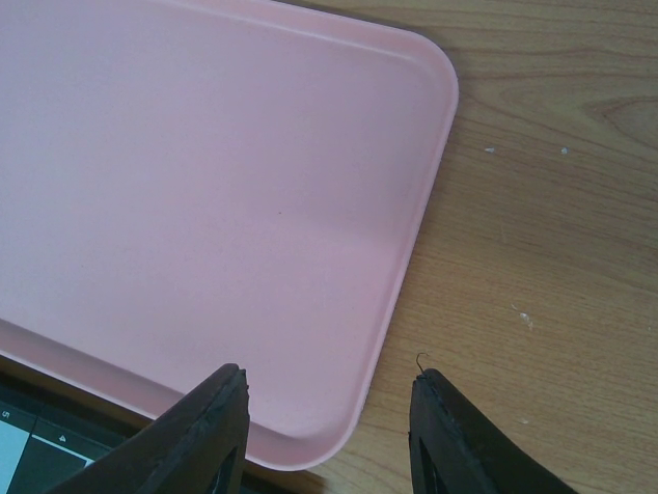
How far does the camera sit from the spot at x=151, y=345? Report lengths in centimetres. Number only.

20.8

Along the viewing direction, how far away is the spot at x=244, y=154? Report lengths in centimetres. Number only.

21.7

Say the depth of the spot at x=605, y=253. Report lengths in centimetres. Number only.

19.1

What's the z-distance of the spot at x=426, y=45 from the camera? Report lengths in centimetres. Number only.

20.4

